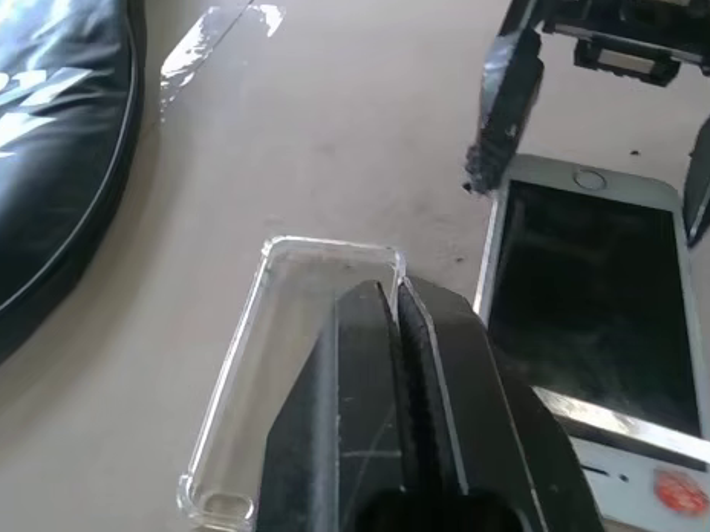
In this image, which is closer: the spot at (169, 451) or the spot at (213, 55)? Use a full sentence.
In this photo, of the spot at (169, 451) and the spot at (213, 55), the one closer to the camera is the spot at (169, 451).

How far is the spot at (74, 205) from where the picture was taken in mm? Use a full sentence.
The camera sees the spot at (74, 205) at a depth of 251 mm.

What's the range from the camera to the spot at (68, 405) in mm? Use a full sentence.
Measured from the camera, the spot at (68, 405) is 211 mm away.

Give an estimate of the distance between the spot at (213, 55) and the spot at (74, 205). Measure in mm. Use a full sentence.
The actual distance between the spot at (213, 55) and the spot at (74, 205) is close to 154 mm.

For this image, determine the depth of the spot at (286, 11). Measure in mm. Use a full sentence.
The camera sees the spot at (286, 11) at a depth of 389 mm.

